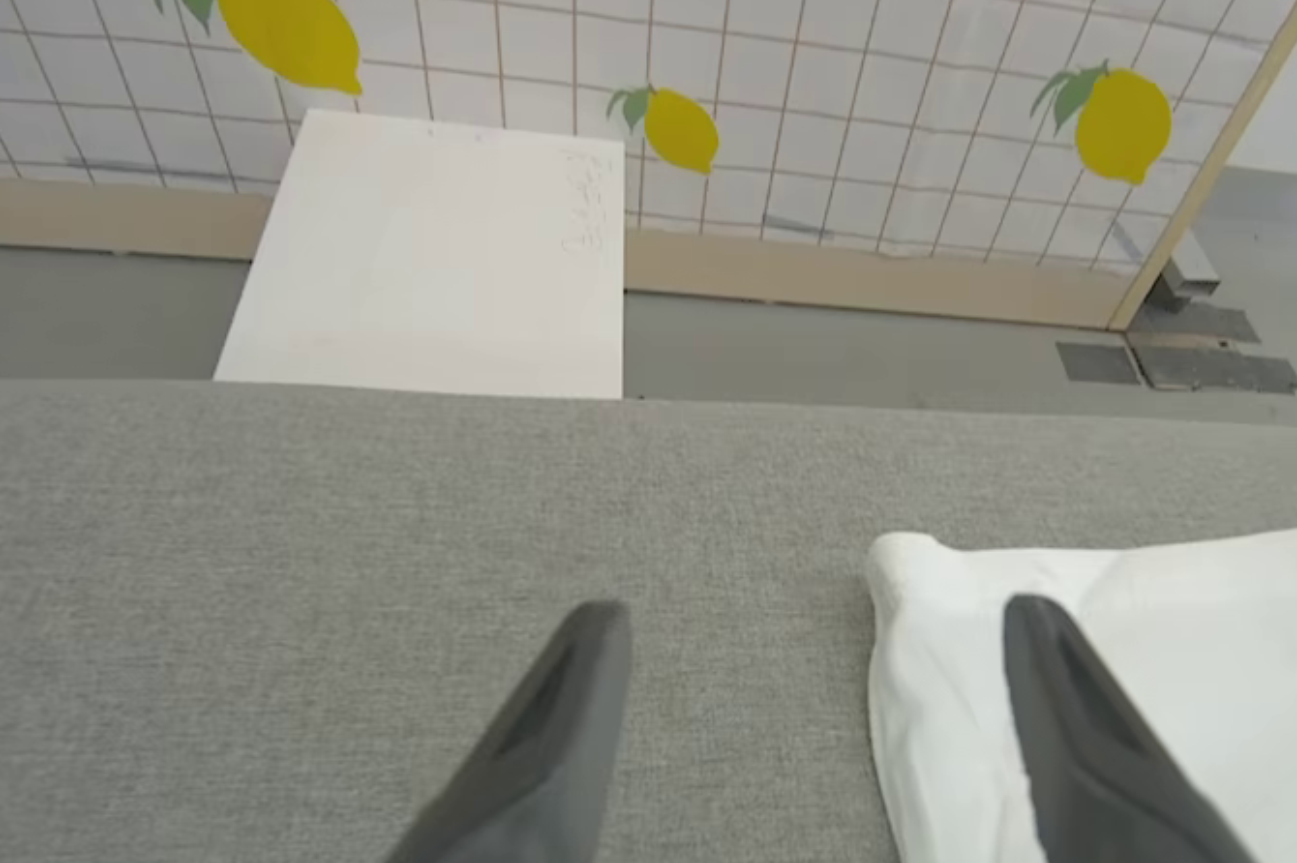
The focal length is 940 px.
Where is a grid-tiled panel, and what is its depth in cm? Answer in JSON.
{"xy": [802, 14], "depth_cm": 62.7}
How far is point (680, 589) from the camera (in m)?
0.226
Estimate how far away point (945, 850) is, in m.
0.189
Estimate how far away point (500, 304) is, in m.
0.578
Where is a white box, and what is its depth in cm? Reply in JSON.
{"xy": [428, 254], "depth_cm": 59.0}
